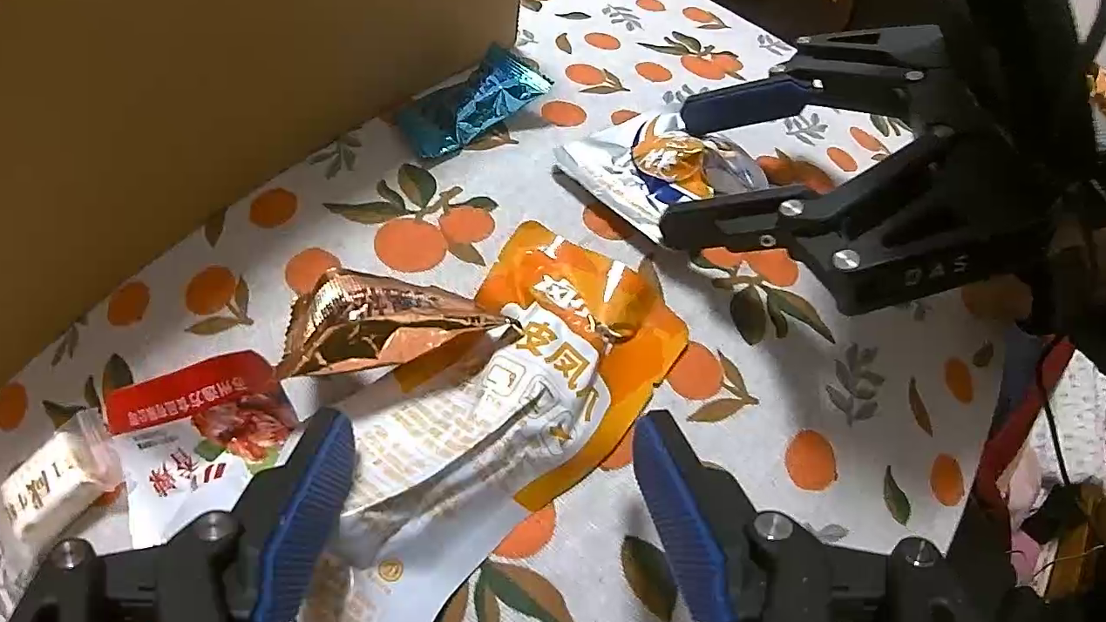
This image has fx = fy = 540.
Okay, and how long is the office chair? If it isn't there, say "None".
None

